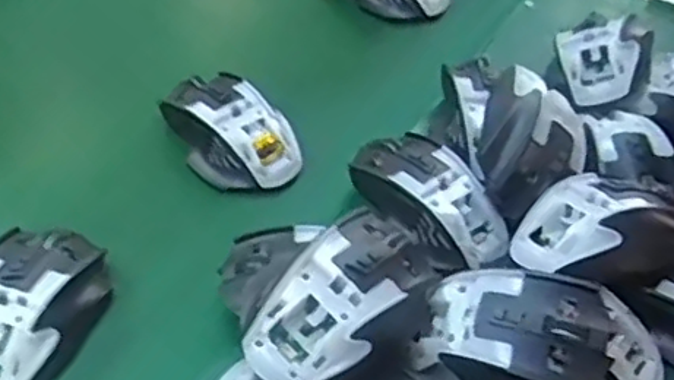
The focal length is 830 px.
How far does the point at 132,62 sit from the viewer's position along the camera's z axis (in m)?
1.411

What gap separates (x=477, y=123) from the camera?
1.866 feet

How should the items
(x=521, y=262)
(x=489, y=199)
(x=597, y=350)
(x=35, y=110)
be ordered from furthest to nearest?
(x=35, y=110)
(x=489, y=199)
(x=521, y=262)
(x=597, y=350)

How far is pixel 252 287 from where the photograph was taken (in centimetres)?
43.1

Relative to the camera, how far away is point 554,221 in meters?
0.485

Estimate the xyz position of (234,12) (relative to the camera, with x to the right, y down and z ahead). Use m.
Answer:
(-0.175, -0.305, 1.430)

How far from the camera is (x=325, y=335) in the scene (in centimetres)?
41.0

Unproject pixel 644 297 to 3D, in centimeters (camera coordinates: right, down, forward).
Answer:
(17.8, 6.2, 47.8)

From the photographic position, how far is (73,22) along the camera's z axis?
1.314 m

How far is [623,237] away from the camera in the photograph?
0.457 metres

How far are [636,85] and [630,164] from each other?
98 mm

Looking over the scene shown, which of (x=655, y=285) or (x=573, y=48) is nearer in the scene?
(x=655, y=285)

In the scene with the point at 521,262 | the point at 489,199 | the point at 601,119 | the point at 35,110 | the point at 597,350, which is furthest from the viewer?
the point at 35,110

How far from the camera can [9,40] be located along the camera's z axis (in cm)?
124.1

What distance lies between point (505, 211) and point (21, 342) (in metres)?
0.297

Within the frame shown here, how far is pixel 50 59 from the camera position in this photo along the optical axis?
1.320 meters

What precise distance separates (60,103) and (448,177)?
0.970m

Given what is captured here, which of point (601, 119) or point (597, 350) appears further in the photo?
point (601, 119)

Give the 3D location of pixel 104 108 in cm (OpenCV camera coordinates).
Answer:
(-39.2, -13.7, 140.7)

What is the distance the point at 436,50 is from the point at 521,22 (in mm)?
80

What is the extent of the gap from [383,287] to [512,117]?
16.6 centimetres

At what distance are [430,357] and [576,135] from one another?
202 millimetres

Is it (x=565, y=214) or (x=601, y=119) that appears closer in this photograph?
(x=565, y=214)
